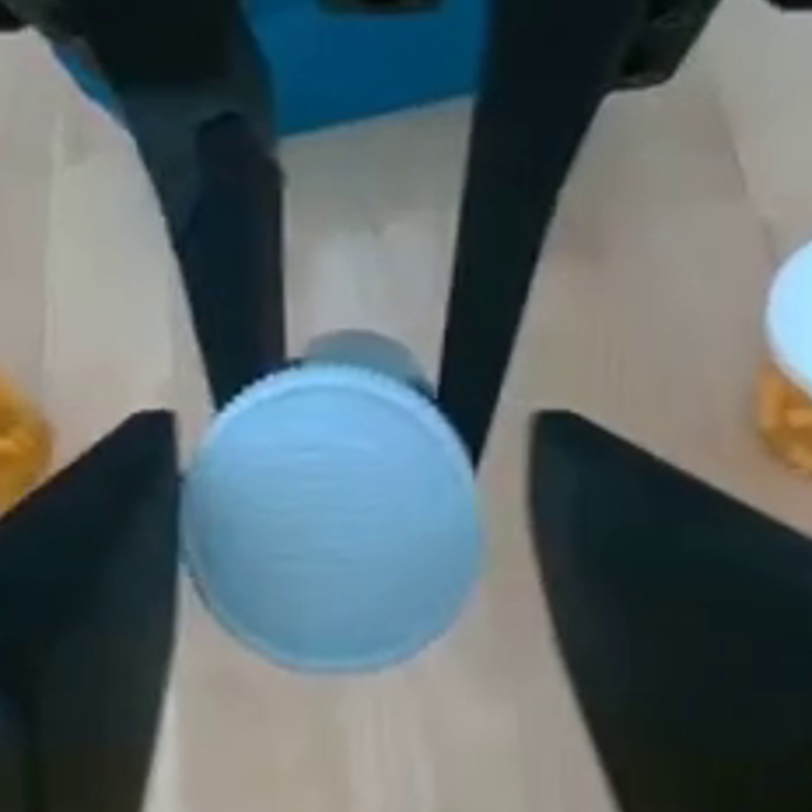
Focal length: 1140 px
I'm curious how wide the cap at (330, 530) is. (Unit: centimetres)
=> 2.9 cm
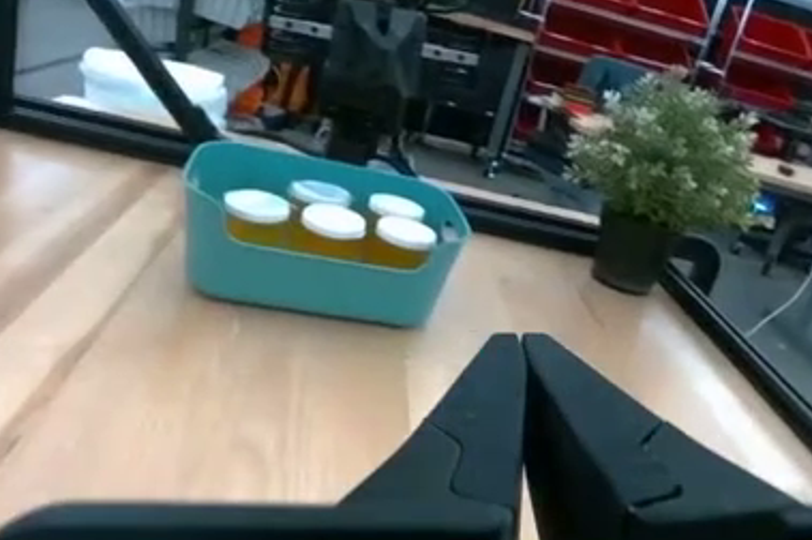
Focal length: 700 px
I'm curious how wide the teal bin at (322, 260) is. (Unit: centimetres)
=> 18.3 cm
